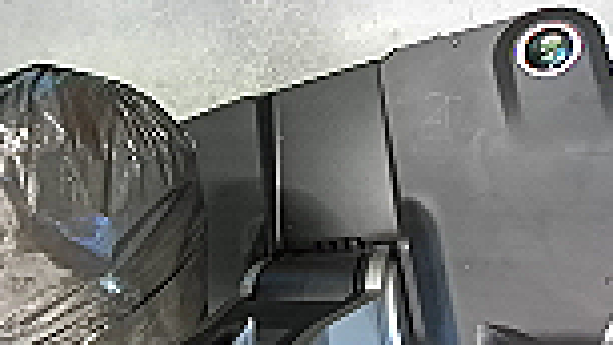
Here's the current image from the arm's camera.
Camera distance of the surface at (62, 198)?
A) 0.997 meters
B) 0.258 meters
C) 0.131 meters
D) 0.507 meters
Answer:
B
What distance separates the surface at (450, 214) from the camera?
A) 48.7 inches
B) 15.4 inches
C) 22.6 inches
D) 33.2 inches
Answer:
B
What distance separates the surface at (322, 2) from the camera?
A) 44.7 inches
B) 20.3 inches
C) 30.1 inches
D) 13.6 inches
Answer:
C
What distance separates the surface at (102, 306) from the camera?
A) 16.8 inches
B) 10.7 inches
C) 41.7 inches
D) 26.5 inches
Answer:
B
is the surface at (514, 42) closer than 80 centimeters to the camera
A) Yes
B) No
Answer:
A
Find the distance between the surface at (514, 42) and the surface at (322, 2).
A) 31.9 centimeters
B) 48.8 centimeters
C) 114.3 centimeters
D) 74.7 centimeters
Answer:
B
